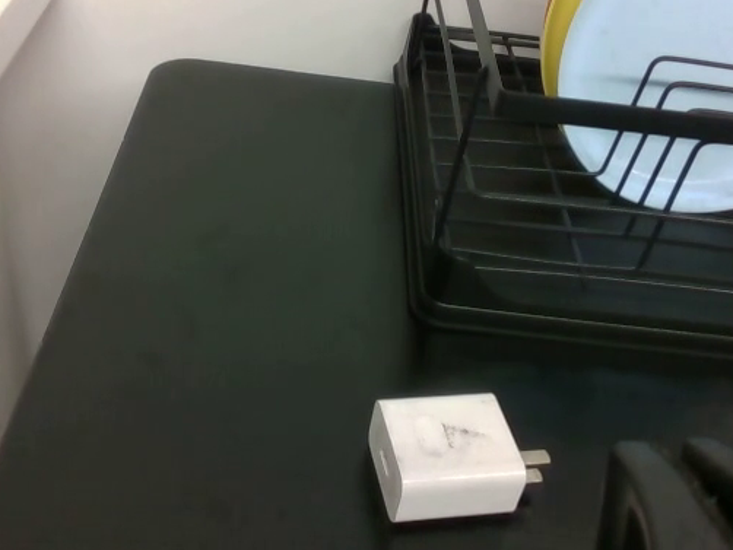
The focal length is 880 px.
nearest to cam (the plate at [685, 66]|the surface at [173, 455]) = The surface at [173, 455].
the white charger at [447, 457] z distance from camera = 35.9 cm.
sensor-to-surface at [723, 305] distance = 48.4 cm.
